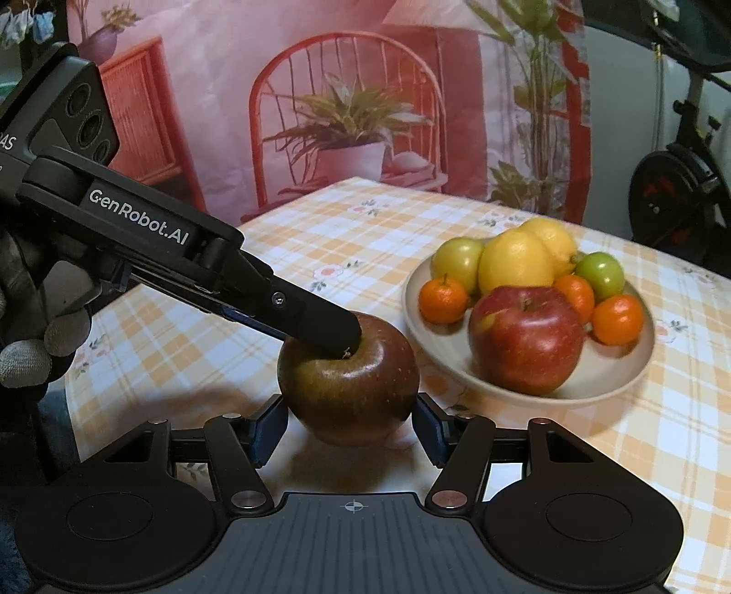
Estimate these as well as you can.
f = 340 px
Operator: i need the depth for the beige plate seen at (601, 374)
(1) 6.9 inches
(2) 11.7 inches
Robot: (1) 6.9 inches
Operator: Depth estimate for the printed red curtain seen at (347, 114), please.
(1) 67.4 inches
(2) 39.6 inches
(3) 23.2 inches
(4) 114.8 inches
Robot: (3) 23.2 inches
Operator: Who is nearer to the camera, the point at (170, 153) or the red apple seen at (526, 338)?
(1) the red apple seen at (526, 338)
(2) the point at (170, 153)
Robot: (1) the red apple seen at (526, 338)
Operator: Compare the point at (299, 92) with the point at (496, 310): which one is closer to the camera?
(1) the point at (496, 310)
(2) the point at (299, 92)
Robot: (1) the point at (496, 310)
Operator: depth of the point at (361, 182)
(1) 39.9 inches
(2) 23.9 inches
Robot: (2) 23.9 inches
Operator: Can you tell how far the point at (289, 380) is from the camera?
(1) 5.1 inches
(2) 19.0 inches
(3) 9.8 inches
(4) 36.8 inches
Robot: (1) 5.1 inches
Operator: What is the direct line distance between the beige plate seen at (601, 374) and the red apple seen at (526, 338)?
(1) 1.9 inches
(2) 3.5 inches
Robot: (2) 3.5 inches
